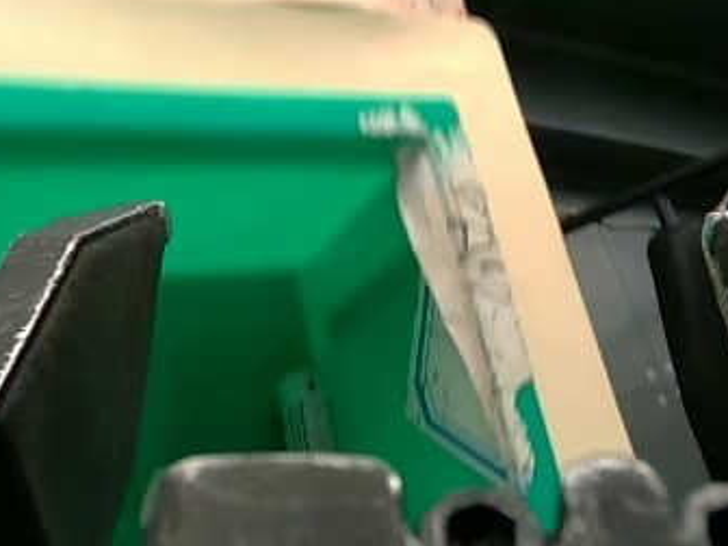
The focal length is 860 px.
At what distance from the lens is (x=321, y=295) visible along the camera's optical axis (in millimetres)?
238

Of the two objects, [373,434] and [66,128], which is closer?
[66,128]

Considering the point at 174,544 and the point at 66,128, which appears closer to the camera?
the point at 174,544

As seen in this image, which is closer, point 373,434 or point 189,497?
point 189,497

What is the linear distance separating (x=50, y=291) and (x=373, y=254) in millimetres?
145

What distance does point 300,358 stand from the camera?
240 millimetres

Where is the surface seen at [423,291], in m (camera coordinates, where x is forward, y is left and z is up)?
(0.194, -0.013, -0.004)

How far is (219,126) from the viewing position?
0.555ft

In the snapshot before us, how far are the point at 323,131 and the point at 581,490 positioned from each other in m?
0.135

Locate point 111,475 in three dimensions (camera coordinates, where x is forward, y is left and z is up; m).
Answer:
(0.079, 0.023, -0.018)

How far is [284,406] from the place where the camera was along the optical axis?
0.759 ft

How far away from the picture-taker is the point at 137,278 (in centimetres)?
9.1

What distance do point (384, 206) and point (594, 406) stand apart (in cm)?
12.8

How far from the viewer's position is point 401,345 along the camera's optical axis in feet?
0.664

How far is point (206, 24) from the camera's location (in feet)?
0.907

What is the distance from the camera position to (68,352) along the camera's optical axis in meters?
0.069

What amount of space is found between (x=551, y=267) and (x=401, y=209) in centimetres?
13.3
